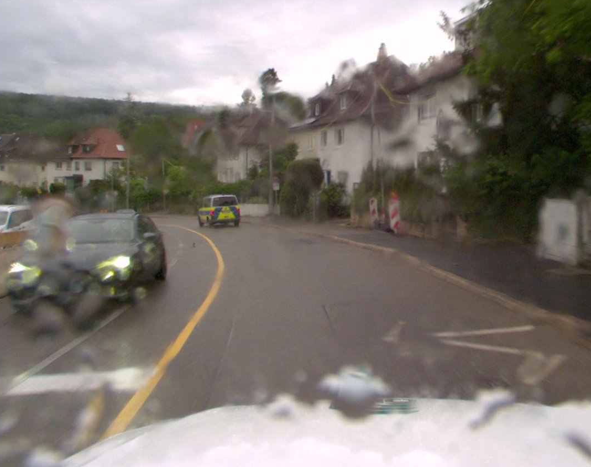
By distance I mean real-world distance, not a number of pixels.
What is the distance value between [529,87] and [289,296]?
8.25m

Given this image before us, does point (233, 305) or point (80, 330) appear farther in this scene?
point (233, 305)

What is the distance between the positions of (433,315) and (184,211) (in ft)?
180

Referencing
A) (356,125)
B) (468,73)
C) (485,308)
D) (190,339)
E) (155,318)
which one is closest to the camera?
(190,339)

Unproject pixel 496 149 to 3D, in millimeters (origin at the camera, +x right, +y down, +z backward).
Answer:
(5679, -2303, -14220)

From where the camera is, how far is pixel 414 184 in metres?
19.5

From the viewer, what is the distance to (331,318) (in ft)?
25.1

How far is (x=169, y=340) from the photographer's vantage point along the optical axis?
23.0ft

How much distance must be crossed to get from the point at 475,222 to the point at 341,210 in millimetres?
17613

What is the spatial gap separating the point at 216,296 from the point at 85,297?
2224 mm

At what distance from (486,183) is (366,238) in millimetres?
7634

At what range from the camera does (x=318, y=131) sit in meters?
38.7

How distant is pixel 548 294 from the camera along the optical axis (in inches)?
298

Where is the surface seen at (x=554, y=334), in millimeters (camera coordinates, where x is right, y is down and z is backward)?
(2853, 1085, -5602)

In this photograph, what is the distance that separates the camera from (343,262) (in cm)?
1413

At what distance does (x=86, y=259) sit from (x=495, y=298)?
20.6 feet

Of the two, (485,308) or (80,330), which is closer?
(485,308)

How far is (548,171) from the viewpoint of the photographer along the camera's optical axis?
12.9 m

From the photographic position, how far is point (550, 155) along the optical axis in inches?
543

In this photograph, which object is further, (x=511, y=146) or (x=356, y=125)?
(x=356, y=125)

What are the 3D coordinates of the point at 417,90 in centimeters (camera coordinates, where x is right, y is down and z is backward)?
(563, -640, -2340)

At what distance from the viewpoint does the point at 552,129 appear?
50.7 ft

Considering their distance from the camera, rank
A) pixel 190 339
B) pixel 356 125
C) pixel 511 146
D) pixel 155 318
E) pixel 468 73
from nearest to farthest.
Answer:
pixel 190 339
pixel 155 318
pixel 468 73
pixel 511 146
pixel 356 125
